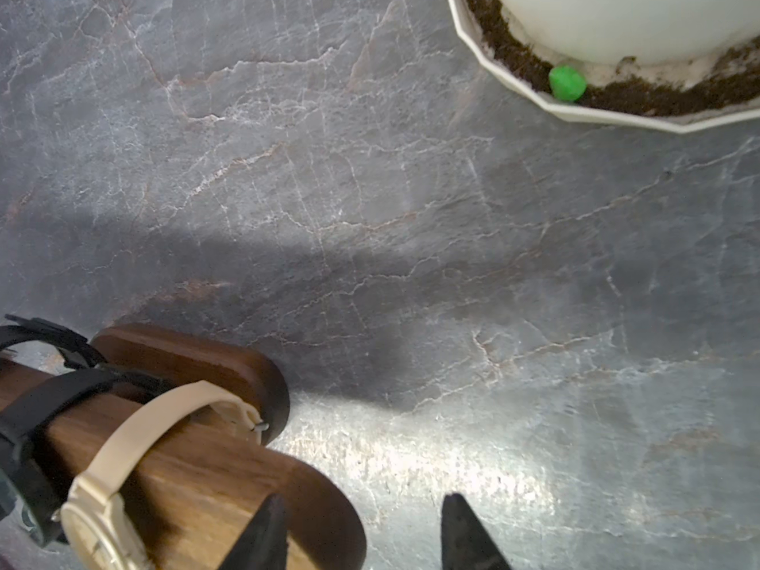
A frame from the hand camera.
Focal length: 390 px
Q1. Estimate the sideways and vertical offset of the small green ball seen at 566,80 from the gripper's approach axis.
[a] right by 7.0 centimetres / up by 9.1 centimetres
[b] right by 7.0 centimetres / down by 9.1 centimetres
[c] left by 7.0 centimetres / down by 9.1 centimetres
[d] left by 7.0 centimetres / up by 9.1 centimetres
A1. [a]

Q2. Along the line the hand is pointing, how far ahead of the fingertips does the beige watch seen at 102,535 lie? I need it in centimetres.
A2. 1.1 centimetres

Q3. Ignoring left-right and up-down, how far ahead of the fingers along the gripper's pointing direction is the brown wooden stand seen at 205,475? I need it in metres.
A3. 0.016 metres

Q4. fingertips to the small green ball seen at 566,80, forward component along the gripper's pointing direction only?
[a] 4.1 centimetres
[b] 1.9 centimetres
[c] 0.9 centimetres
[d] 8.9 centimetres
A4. [d]

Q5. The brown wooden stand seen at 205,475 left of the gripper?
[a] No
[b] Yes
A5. [b]

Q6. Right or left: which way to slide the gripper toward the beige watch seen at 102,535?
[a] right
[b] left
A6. [b]

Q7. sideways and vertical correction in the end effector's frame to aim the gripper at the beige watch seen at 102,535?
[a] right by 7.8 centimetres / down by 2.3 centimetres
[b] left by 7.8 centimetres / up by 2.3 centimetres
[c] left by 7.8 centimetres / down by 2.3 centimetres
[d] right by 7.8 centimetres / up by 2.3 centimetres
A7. [c]

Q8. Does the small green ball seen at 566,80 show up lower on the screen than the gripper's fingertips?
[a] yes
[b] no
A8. [b]

